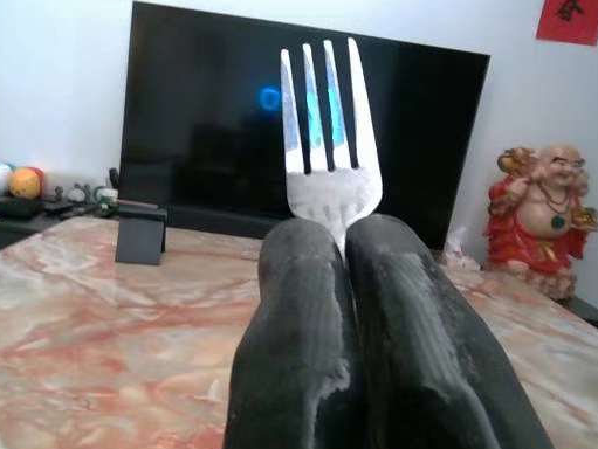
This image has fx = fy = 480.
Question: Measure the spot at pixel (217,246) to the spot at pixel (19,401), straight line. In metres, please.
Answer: About 0.500 m, straight-line.

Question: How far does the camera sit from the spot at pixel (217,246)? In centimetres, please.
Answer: Looks like 81.6 cm.

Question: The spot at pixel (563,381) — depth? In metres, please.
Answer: Somewhere near 0.512 m.

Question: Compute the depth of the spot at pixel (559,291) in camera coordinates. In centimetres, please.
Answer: 142.4 cm.

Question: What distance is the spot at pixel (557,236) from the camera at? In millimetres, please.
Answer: Estimated at 1450 mm.

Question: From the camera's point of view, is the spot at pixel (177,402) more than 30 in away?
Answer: nope

